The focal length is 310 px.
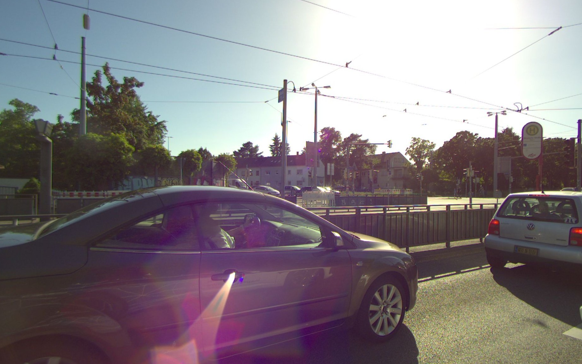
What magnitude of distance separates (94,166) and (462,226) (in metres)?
20.8

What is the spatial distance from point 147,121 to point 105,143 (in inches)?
1202

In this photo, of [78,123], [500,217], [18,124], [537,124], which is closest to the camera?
[500,217]

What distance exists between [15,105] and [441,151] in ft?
239

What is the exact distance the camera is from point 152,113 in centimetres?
4681

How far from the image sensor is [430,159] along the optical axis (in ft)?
218

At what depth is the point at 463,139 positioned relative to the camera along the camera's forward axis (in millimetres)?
66581

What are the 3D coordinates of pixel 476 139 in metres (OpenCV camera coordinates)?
(44.78, -9.98, 74.52)

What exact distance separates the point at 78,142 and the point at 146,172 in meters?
4.40

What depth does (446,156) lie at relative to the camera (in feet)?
227

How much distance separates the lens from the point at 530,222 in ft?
16.9

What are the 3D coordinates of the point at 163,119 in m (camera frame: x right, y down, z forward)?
(-20.00, -9.47, 49.04)

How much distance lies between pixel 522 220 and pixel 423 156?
76.5 meters

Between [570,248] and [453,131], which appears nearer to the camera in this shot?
[570,248]

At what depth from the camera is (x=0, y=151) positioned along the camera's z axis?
33.3 m

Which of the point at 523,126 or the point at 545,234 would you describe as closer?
the point at 545,234

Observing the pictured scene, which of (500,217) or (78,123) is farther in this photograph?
(78,123)

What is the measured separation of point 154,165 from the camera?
22.2 metres

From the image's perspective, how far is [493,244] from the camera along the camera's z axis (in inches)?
218

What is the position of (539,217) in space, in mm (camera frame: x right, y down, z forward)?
(4066, 549, 5008)

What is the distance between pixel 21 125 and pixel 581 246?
152ft

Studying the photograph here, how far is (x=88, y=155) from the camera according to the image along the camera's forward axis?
19.3 m

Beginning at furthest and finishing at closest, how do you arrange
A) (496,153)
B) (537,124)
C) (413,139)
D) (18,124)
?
1. (413,139)
2. (496,153)
3. (18,124)
4. (537,124)
